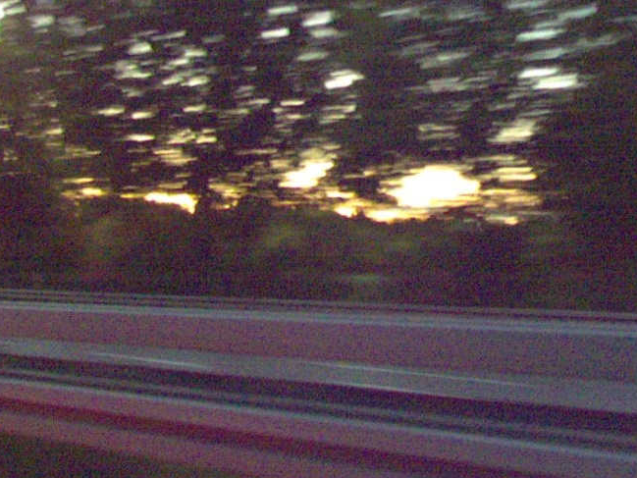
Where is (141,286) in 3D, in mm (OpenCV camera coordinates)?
(-6013, 1569, 34017)

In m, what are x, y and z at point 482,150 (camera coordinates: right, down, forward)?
(3.45, -1.81, 20.41)

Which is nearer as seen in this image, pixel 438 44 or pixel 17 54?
pixel 438 44

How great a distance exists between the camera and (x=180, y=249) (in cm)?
3196

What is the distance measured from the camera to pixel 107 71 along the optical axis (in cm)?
2870

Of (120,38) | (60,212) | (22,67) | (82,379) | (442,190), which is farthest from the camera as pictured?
(60,212)

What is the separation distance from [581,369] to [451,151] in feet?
24.3

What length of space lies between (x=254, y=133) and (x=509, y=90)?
875cm

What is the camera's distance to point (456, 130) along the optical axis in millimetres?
20381

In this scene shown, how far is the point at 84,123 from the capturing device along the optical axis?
29.8 m

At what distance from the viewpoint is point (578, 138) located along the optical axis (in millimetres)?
20401

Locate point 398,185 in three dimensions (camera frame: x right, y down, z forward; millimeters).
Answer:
(2153, -1395, 26095)

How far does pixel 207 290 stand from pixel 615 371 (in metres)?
18.1

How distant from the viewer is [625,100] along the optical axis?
2081 centimetres

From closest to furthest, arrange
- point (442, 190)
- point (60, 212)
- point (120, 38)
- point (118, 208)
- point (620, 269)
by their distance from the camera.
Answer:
point (620, 269)
point (442, 190)
point (120, 38)
point (118, 208)
point (60, 212)

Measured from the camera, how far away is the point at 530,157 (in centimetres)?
2041

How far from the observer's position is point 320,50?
90.5 feet

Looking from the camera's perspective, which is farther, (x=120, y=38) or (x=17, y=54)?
(x=17, y=54)

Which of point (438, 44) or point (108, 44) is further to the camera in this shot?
point (108, 44)

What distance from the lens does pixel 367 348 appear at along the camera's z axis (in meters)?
19.8

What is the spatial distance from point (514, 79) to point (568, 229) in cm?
833

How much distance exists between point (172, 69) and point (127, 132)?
265 cm

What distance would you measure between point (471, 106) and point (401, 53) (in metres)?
2.22
